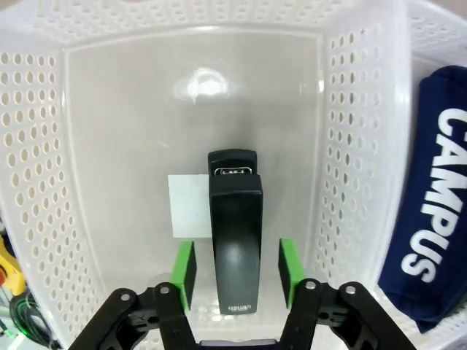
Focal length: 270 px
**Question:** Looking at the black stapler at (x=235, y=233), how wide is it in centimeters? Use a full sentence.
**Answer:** The real-world width of the black stapler at (x=235, y=233) is close to 2.7 cm.

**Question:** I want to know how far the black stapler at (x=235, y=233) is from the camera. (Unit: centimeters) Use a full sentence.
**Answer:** The distance from the camera to the black stapler at (x=235, y=233) is 14.1 cm.

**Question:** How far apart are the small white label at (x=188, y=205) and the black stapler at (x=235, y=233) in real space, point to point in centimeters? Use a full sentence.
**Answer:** The black stapler at (x=235, y=233) lies at a distance from the small white label at (x=188, y=205) of about 6.0 cm.

